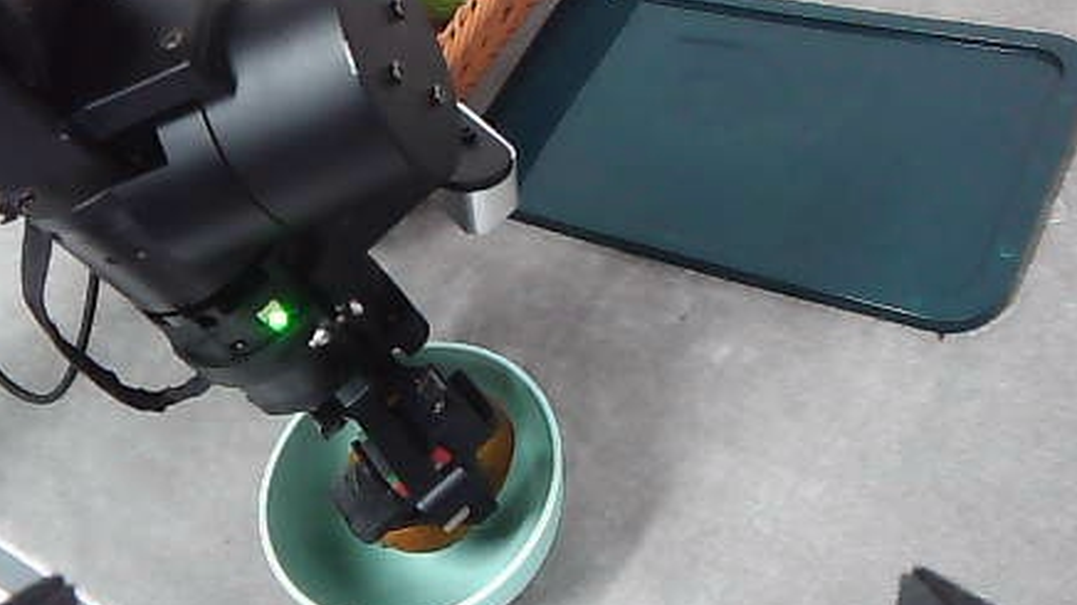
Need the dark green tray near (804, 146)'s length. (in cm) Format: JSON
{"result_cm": 26.9}
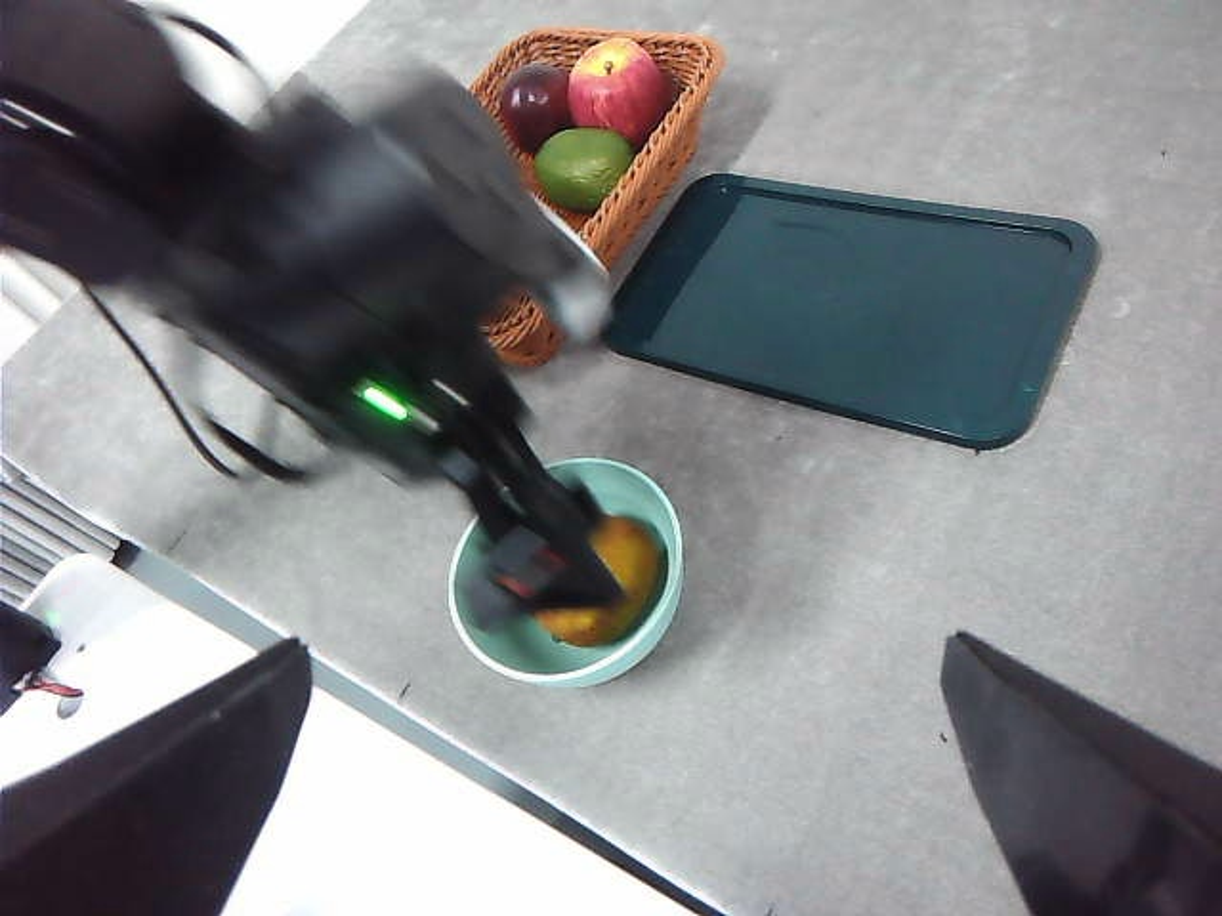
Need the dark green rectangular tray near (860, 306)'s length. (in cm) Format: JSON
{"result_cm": 27.0}
